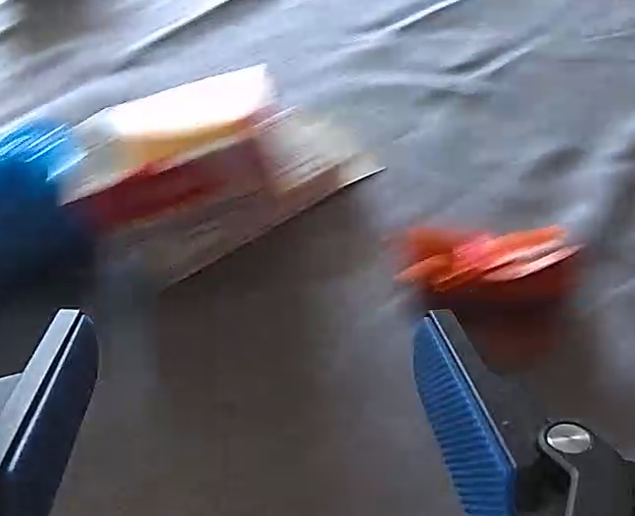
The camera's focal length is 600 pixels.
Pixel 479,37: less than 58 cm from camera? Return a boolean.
true
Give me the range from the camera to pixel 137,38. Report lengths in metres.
~0.381 m
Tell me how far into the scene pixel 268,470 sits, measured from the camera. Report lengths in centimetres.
~21.5 cm
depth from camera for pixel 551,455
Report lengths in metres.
~0.078 m
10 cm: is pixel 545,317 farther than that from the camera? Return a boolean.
true
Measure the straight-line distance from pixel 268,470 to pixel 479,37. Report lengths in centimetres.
~27.6 cm
